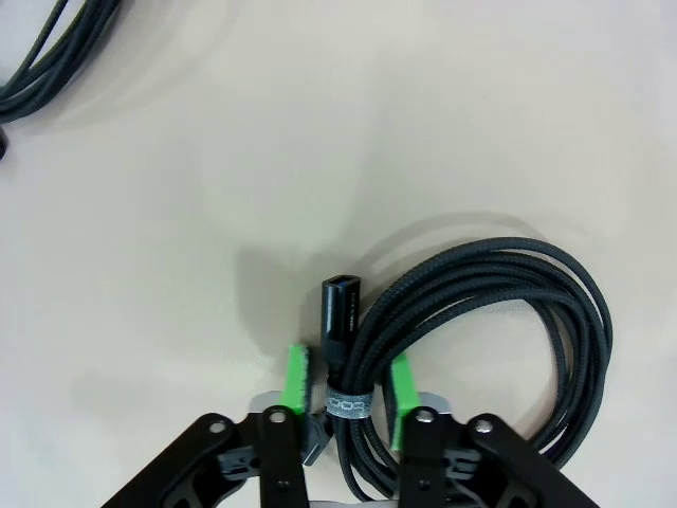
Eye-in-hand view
Q1. Say the depth of the black plug at (342, 306). In cm, please.
A1. About 13.5cm.

Q2. how far away is the spot at (212, 314) from the camera in this shot
In cm, please.
A2. About 15.2cm.

Q3. which is deeper the spot at (156, 397) or the spot at (330, 14)
A3. The spot at (156, 397).

Q4. distance from camera to the spot at (501, 245) (cm)?
A4. About 13.3cm.

Q5. Can you tell how far the spot at (606, 116) is from the camera (cm)?
A5. About 12.3cm.

Q6. In this photo, does the spot at (151, 182) lie less than 30cm from the point the shot was taken from? Return a boolean.
A6. True

Q7. Quick check: how far is the black plug at (342, 306) from the spot at (151, 182) (cm)?
A7. About 8.8cm.

Q8. Depth of the spot at (598, 73) from the viewer (cm)?
A8. About 11.8cm.

